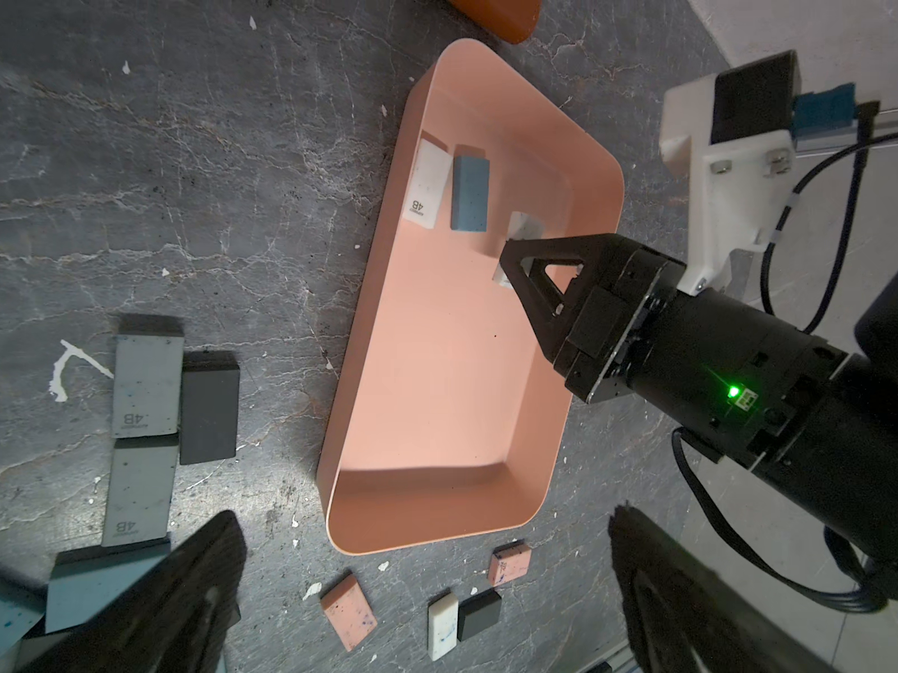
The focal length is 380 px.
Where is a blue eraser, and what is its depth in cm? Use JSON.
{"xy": [469, 166], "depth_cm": 24.0}
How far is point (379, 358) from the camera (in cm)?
23.7
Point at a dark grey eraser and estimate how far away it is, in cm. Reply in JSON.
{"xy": [211, 384], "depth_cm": 18.2}
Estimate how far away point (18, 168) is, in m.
0.142
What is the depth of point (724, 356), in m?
0.142
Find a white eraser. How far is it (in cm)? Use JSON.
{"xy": [431, 171], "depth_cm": 22.7}
